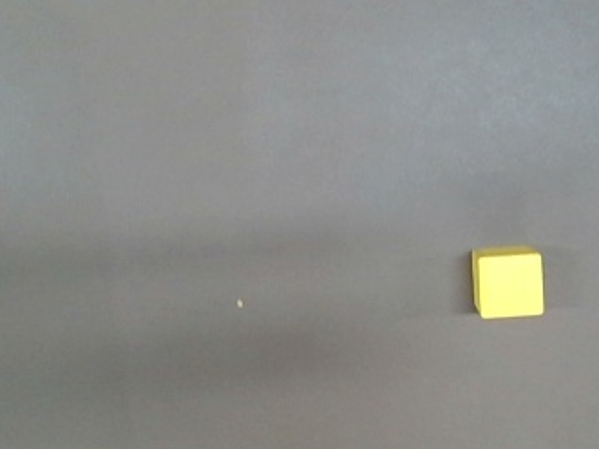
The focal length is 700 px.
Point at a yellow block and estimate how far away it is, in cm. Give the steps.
Location: (505, 272)
Edge pixels: (505, 246), (510, 315)
Size in the image = √((510 − 505)² + (315 − 246)²) = 69 px
True size ≈ 5.4 cm
Depth = focal length × true size ÷ size in the image = 700 × 5.4 ÷ 69 = 54.8 cm
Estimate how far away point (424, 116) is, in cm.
57.4
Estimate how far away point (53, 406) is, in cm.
61.6
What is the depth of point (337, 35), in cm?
56.6
